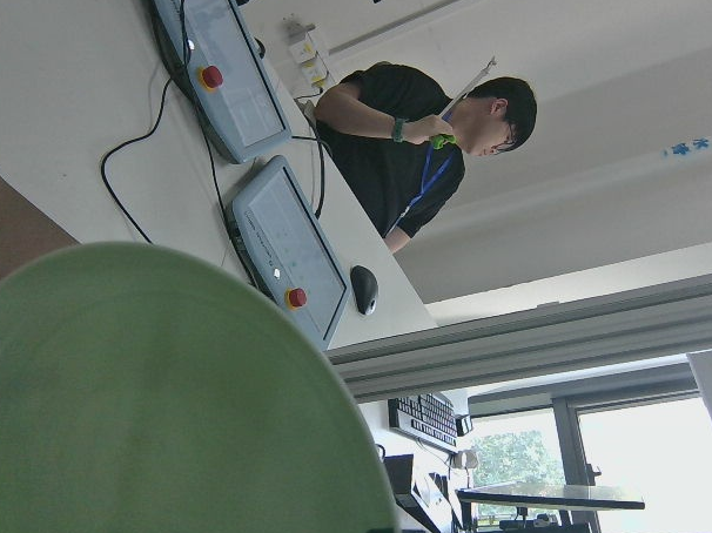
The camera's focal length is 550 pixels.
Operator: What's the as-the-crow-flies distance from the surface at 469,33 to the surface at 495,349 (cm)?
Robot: 211.3 centimetres.
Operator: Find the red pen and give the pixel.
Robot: No red pen visible.
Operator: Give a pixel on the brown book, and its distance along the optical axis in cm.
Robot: Brown book not visible.
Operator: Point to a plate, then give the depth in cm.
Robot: 159,407, 20.0 centimetres
